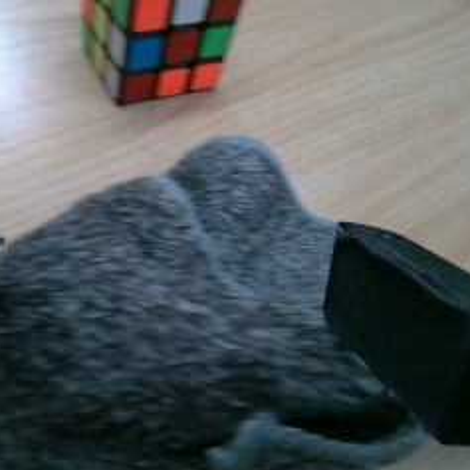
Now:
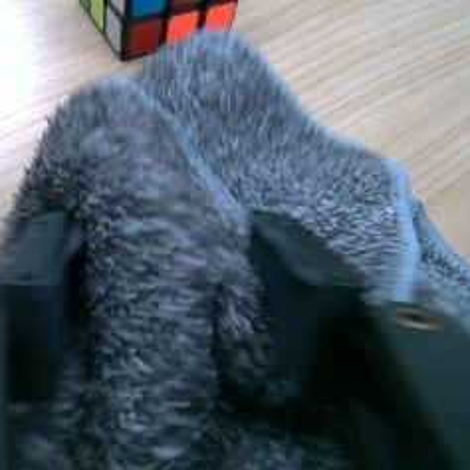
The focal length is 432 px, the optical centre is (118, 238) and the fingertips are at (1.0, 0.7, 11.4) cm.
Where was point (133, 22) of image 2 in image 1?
[130, 74]
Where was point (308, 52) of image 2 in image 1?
[285, 110]
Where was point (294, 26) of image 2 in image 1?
[274, 85]
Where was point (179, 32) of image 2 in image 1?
[170, 86]
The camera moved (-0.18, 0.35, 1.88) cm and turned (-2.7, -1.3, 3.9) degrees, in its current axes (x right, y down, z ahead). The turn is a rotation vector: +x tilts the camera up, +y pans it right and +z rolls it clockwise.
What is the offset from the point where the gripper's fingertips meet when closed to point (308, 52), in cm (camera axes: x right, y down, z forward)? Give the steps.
Same point in image 1: (285, 110)
Lens distortion: small
Without the rotation = (285, 110) rotated by (2.7, 1.3, -3.9) degrees = (289, 75)
Shift in y = 75 - 52 = 23 px
Pixels from centre = 75 - 238 = -163 px
Depth = (focal length * move down - pixels from centre * move ahead) / shift = (432 * 0.35 - (-163) * 1.88) / 23 = (151.2 - (-306.44)) / 23 = 457.64 / 23 = 19.9 cm
Right of the camera = (x - centre x) * depth / focal length = (308 - 118) * 19.9 / 432 = 8.8 cm
Down from the camera = (y - centre y) * depth / focal length = (52 - 238) * 19.9 / 432 = -8.6 cm
Offset = (right, down, depth) - fingertips = (8.8, -8.6, 19.9) - (1.0, 0.7, 11.4) = (7.8, -9.3, 8.5) cm
Would closing now pinch that exact spot? no
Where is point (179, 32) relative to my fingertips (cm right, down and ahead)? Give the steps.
Same point in image 1: (170, 86)
Lens distortion: small
Without the rotation = (170, 86) rotated by (2.7, 1.3, -3.9) degrees = (170, 59)
Shift in y = 59 - 32 = 27 px
Pixels from centre = 59 - 238 = -179 px
Depth = (focal length * move down - pixels from centre * move ahead) / shift = (432 * 0.35 - (-179) * 1.88) / 27 = (151.2 - (-336.52)) / 27 = 487.72 / 27 = 18.1 cm
Right of the camera = (x - centre x) * depth / focal length = (179 - 118) * 18.1 / 432 = 2.6 cm
Down from the camera = (y - centre y) * depth / focal length = (32 - 238) * 18.1 / 432 = -8.6 cm
Offset = (right, down, depth) - fingertips = (2.6, -8.6, 18.1) - (1.0, 0.7, 11.4) = (1.6, -9.3, 6.7) cm
Would closing now pinch that exact spot? no
